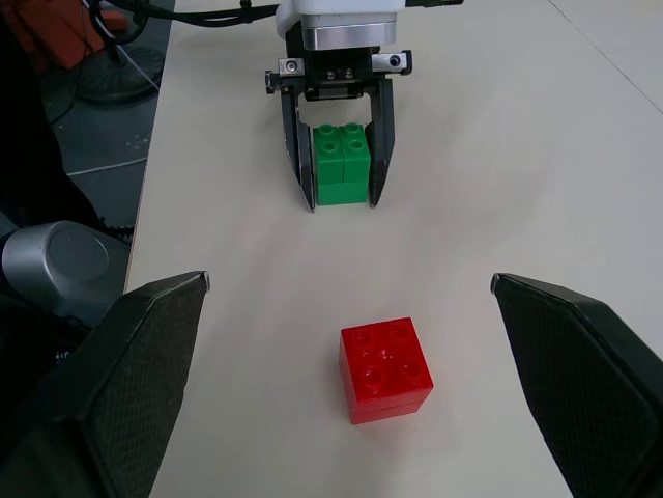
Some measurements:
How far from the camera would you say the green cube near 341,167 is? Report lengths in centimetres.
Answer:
23.3 cm
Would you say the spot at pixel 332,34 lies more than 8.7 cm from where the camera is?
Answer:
yes
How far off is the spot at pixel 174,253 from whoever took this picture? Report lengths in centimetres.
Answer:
23.8 cm
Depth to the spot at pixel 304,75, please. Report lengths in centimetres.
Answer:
23.1 cm
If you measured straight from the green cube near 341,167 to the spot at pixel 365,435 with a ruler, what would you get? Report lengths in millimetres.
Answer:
139 mm
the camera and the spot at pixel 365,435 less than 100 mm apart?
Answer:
no
